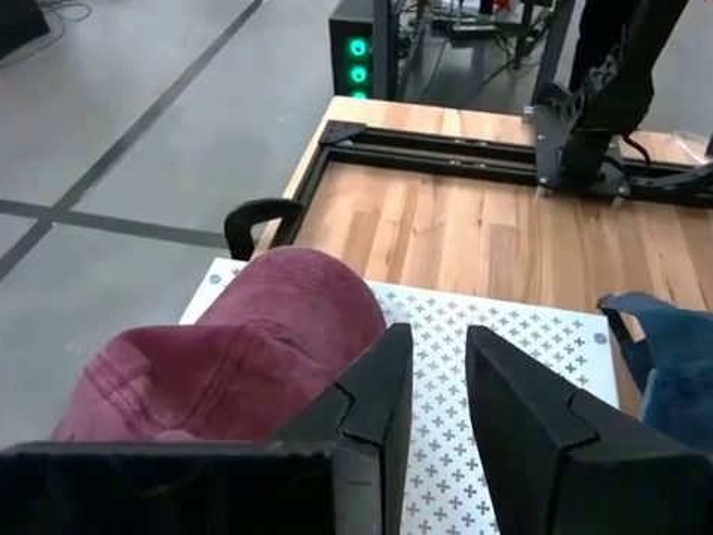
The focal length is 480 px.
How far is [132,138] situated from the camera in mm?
2245

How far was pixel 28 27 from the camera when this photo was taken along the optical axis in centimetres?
284.3

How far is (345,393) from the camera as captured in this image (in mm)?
72

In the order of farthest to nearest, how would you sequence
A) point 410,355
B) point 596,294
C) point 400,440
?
point 596,294 → point 410,355 → point 400,440

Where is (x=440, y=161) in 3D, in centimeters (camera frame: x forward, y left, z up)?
(69.7, -12.4, 15.5)

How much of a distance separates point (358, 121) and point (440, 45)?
2103 mm

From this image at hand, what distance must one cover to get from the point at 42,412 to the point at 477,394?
160.2 cm

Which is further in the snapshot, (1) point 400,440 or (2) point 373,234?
(2) point 373,234

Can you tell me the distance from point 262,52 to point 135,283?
1.695 metres

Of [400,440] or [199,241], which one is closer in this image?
[400,440]

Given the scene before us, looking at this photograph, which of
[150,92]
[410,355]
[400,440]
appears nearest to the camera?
[400,440]

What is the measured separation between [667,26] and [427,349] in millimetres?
432

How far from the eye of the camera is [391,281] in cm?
56.5

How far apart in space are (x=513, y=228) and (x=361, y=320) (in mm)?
366

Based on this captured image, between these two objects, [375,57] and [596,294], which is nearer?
[596,294]

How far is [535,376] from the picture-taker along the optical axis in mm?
76

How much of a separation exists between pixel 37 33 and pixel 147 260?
2056 mm

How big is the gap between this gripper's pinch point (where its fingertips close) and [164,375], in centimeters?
19.4

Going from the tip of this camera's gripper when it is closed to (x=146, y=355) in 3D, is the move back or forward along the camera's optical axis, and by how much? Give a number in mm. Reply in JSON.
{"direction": "forward", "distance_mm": 153}

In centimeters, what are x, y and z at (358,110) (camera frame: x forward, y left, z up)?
(81.2, -0.5, 26.3)

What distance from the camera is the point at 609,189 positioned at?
633 millimetres

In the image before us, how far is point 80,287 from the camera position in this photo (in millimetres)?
1672

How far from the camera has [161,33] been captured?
296.0 cm

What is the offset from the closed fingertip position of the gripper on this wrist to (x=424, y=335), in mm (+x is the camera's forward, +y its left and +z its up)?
(245, -31, -30)

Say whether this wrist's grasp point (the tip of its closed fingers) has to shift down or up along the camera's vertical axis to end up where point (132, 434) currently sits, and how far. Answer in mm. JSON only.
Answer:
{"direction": "down", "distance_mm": 53}

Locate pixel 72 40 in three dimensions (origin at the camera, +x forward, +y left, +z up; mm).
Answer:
(2911, 1633, 1307)

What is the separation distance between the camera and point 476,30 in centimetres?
247.5
